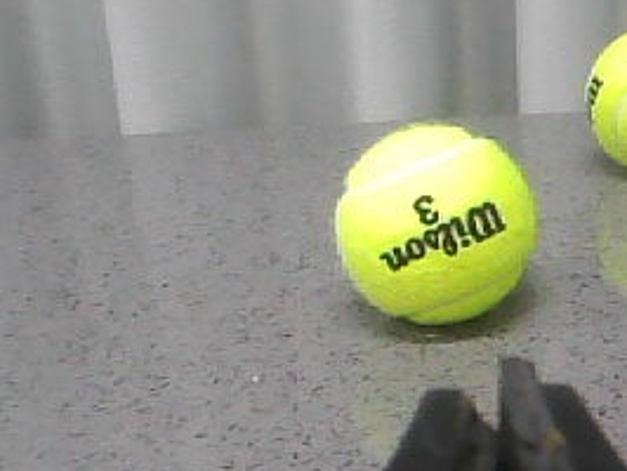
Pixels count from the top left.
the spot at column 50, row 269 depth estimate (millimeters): 491
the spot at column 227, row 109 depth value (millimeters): 700
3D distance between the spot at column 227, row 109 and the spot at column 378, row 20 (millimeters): 109
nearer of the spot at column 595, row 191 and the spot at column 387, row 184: spot at column 387, row 184
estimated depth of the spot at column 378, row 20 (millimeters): 652
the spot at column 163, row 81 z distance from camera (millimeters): 684
